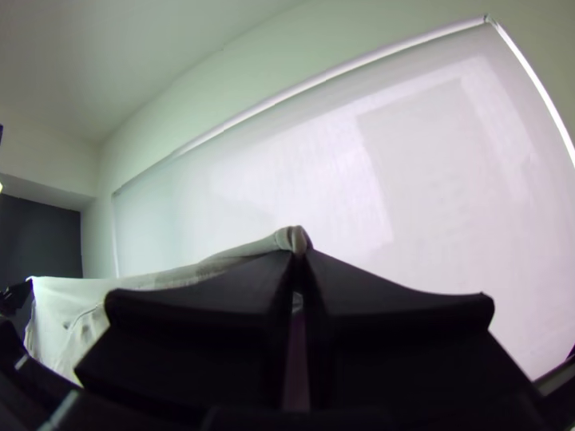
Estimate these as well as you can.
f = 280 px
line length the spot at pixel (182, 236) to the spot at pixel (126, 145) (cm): 66.9
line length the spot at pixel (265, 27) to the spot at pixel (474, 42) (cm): 77.4
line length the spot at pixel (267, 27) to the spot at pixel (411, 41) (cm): 55.4
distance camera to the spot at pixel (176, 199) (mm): 1001
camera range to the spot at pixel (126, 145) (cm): 121.9
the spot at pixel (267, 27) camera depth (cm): 88.0
